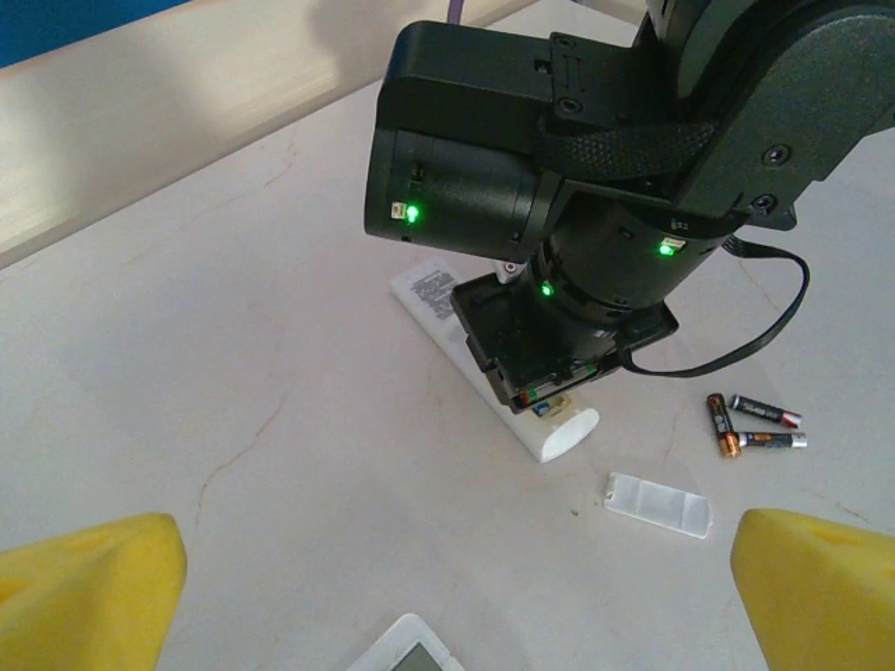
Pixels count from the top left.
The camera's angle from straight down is 36 degrees.
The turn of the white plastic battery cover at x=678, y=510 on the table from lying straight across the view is 20 degrees.
